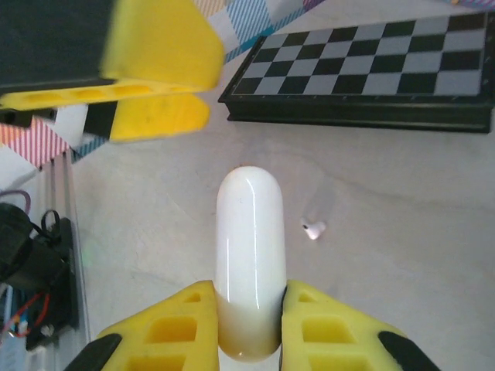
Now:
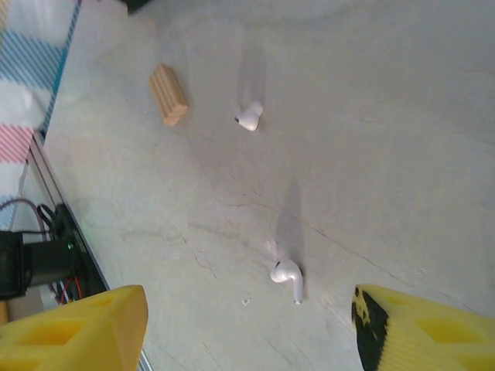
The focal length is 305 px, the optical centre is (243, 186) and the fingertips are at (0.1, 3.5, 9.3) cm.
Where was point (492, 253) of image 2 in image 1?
out of view
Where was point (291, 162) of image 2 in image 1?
[336, 272]
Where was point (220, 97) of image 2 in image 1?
[290, 206]
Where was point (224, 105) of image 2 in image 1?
[292, 213]
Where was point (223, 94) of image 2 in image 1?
[293, 205]
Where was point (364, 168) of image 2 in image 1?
[392, 296]
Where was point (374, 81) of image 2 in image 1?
[410, 245]
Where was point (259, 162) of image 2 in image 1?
[309, 263]
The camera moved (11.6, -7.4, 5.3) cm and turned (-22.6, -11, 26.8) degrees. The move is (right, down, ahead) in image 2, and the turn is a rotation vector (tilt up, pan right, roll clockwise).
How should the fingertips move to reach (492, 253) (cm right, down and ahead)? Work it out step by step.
Match in image 1: out of view, so can't triangulate
Estimated depth ≈ 15.2 cm
Right of the camera = (x − centre x) × depth ÷ focal length = (492 − 243) × 15.2 ÷ 305 = 12.4 cm
Down from the camera = (y − centre y) × depth ÷ focal length = (253 − 186) × 15.2 ÷ 305 = 3.3 cm
Offset = (right, down, depth) − fingertips = (12.4, 3.3, 15.2) − (0.1, 3.5, 9.3) = (12.3, -0.2, 5.9) cm
Between the fingers? no
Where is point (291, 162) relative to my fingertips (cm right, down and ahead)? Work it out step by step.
Match in image 1: (336, 272)
Lens distortion: small
Without the rotation = (336, 272) rotated by (22.6, 11, -26.8) degrees = (406, 85)
Parallax in x = 406 − 291 = 115 px
Pixels from centre = 406 − 243 = 163 px
Depth = (focal length × move right − pixels from centre × move ahead) ÷ parallax = (305 × 11.6 − 163 × 5.3) ÷ 115 = (3538 − 863.9) ÷ 115 = 2674.1 ÷ 115 = 23.3 cm
Right of the camera = (x − centre x) × depth ÷ focal length = (291 − 243) × 23.3 ÷ 305 = 3.7 cm
Down from the camera = (y − centre y) × depth ÷ focal length = (162 − 186) × 23.3 ÷ 305 = -1.8 cm
Offset = (right, down, depth) − fingertips = (3.7, -1.8, 23.3) − (0.1, 3.5, 9.3) = (3.6, -5.3, 14.0) cm
Between the fingers? no
